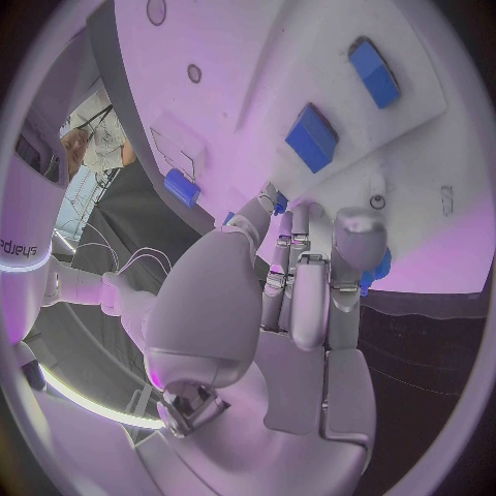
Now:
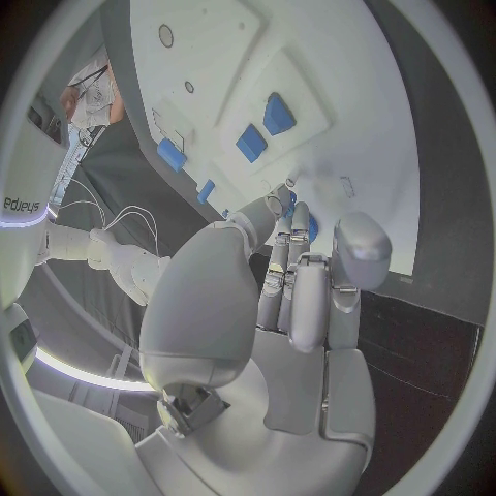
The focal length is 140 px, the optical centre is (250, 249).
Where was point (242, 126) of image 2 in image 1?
[291, 112]
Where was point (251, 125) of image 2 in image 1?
[311, 105]
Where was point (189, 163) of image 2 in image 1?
[204, 195]
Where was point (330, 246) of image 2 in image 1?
[399, 279]
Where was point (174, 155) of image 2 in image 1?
[184, 187]
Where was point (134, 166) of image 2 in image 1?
[150, 206]
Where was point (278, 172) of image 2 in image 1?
[344, 188]
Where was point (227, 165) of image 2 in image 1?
[257, 189]
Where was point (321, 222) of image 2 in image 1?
[397, 253]
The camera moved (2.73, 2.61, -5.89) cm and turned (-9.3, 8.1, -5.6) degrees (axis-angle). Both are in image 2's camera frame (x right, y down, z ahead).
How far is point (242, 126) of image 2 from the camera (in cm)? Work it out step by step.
Match in image 1: (291, 112)
Lens distortion: too large to triangulate
Estimated depth ≈ 11.4 cm
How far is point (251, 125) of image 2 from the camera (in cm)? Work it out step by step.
Match in image 1: (311, 105)
Lens distortion: too large to triangulate
Estimated depth ≈ 10.5 cm
